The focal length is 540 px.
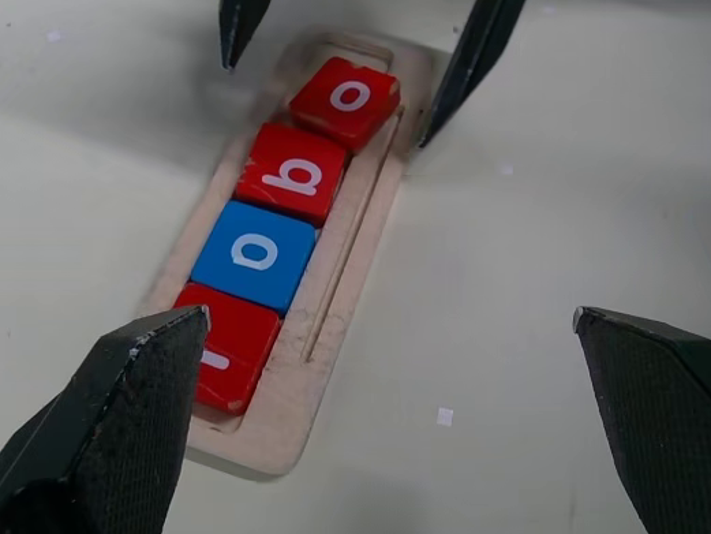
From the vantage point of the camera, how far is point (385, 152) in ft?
0.629

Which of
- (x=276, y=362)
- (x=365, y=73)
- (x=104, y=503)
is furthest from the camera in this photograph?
(x=365, y=73)

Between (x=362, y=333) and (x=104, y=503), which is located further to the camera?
(x=362, y=333)

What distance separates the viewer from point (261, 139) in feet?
0.606

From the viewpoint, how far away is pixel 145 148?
0.592 ft

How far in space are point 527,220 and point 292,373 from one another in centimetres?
9.5

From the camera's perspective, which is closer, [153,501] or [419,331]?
[153,501]

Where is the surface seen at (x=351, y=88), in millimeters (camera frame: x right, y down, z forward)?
(-2, -65, 198)

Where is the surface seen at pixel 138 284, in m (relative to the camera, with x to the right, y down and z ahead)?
(-0.064, 0.005, 0.157)

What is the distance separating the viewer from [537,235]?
0.183m

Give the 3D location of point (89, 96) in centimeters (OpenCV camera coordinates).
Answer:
(-9.4, -6.0, 18.9)

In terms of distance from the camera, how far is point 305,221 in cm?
17.8

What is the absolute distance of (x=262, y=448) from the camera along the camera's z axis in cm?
14.2

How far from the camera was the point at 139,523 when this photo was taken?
0.229 feet

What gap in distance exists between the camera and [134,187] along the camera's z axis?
0.567 ft

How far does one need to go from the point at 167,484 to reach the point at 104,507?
0.019m

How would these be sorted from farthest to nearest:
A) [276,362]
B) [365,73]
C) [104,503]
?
[365,73] → [276,362] → [104,503]

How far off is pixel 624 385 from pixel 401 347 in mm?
79

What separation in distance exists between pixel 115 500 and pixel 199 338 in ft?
0.126

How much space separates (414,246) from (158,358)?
0.362ft

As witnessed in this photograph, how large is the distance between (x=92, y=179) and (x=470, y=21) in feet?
0.437

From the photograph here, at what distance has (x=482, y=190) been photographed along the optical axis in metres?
0.188
